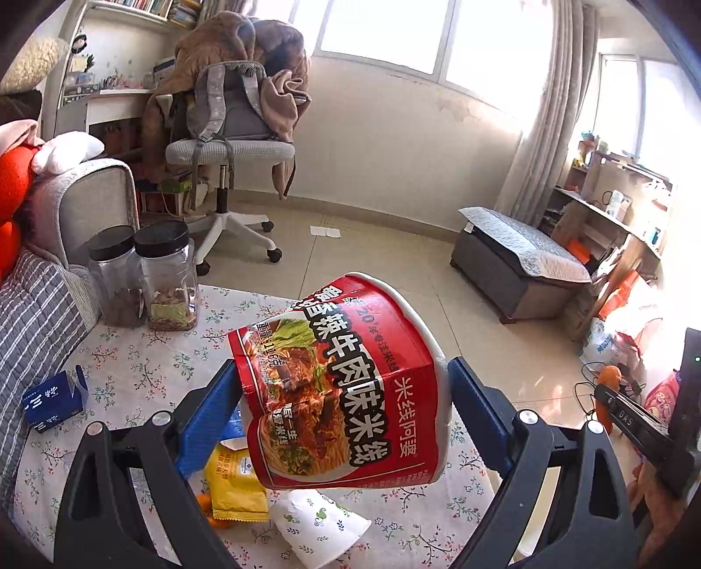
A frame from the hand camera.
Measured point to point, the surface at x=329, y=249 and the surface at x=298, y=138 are 80.1 centimeters apart.
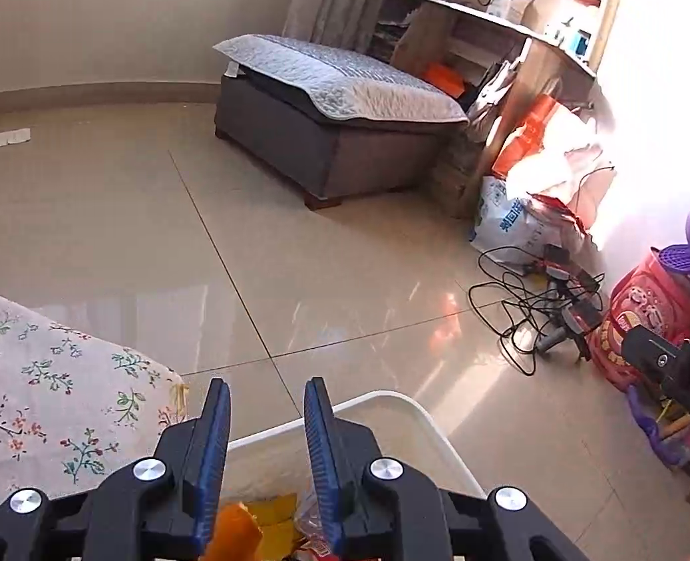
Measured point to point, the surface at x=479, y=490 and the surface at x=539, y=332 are 83.5 centimeters apart.
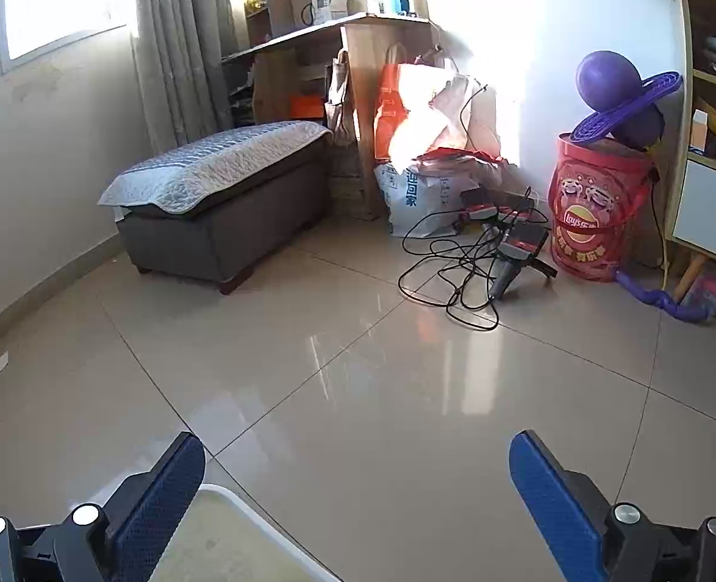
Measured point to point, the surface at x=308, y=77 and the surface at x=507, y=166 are 96.3 centimeters apart.
